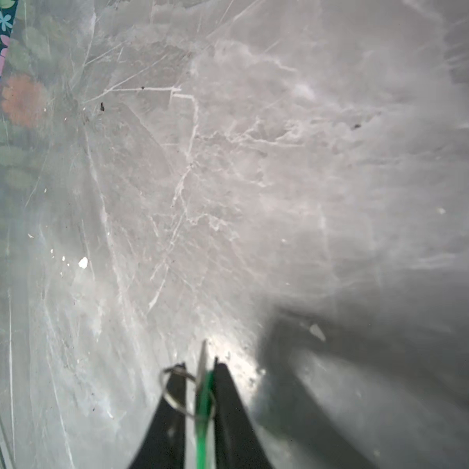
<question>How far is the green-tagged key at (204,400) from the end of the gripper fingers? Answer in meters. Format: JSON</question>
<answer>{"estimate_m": 0.010}</answer>
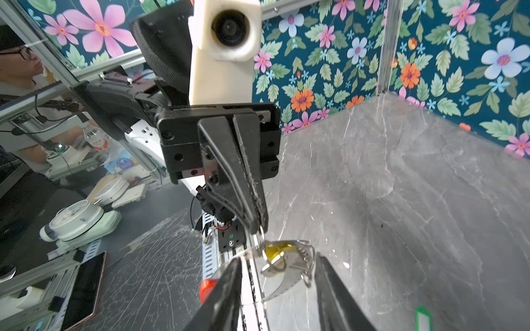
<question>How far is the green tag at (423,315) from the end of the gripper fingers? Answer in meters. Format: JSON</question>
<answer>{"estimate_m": 0.392}</answer>
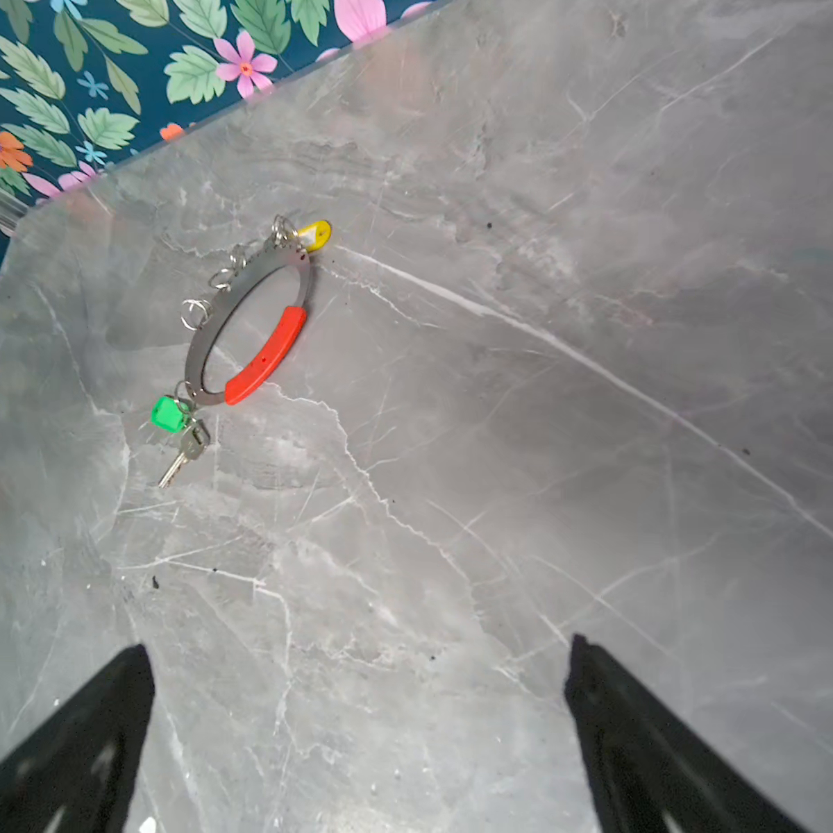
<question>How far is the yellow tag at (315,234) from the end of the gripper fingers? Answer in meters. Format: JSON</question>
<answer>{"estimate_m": 0.290}</answer>
